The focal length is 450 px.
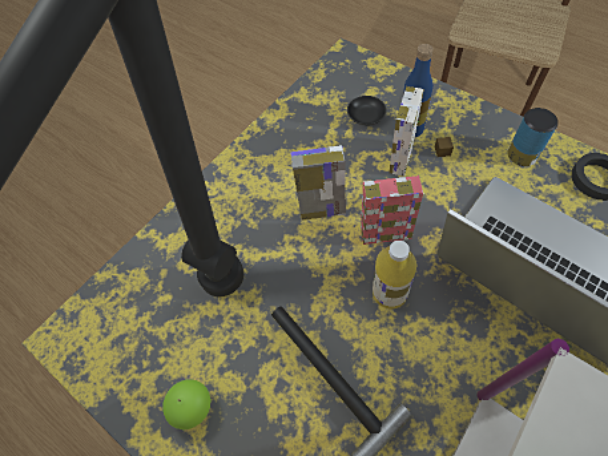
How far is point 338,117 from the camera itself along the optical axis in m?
1.070

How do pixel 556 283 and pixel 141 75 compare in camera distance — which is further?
pixel 556 283

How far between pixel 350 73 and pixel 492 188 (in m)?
0.476

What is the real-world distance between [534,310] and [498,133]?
1.435 feet

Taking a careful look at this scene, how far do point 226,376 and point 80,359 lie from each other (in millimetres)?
273

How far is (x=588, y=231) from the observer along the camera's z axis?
0.858 m

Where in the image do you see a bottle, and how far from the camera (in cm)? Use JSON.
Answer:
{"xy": [394, 275], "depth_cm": 71.4}

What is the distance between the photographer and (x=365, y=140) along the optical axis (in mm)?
1030

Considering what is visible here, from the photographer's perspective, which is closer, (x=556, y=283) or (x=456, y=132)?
(x=556, y=283)

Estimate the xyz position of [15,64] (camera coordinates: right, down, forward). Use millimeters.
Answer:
(-243, -139, 381)

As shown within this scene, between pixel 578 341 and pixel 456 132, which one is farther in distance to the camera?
pixel 456 132

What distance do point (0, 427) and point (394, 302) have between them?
1582 millimetres

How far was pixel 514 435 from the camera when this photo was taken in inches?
27.82

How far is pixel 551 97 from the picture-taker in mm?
2153

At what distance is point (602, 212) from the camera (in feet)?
2.915

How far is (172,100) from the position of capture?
1.691ft

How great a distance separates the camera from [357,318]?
32.77 inches

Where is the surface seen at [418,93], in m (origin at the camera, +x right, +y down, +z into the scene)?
(0.226, -0.265, 0.851)

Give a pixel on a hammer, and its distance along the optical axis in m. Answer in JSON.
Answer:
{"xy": [346, 394], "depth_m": 0.749}
